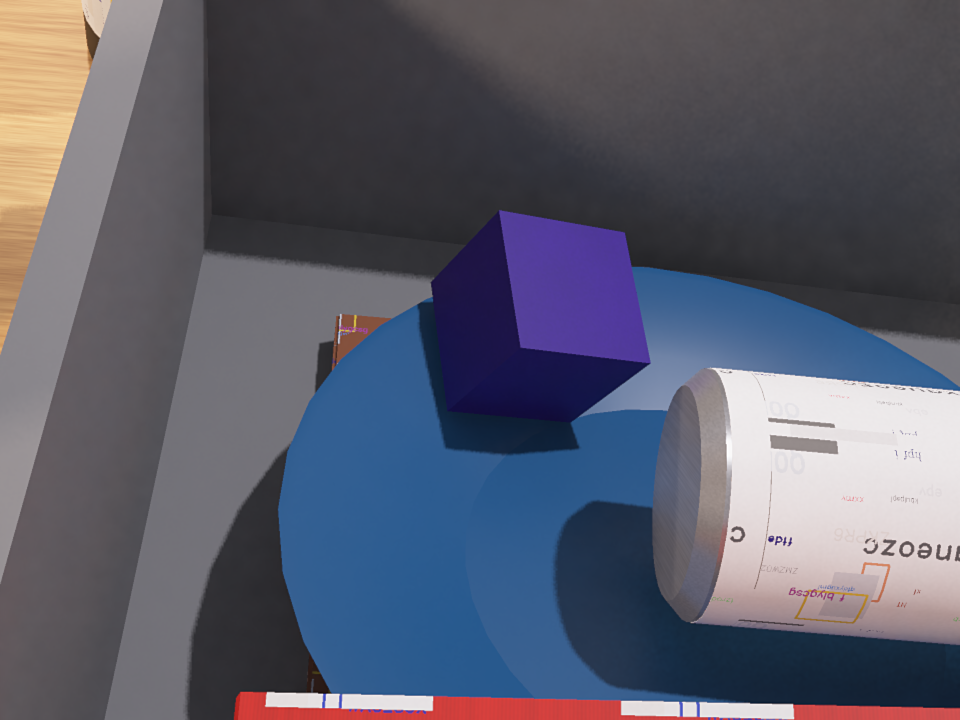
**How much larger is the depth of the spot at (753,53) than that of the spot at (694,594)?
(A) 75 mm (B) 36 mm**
A

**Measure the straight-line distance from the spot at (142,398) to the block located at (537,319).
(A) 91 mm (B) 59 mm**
A

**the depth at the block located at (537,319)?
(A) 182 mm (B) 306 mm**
B

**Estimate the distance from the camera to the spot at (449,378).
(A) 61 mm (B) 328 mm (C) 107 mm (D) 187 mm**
B

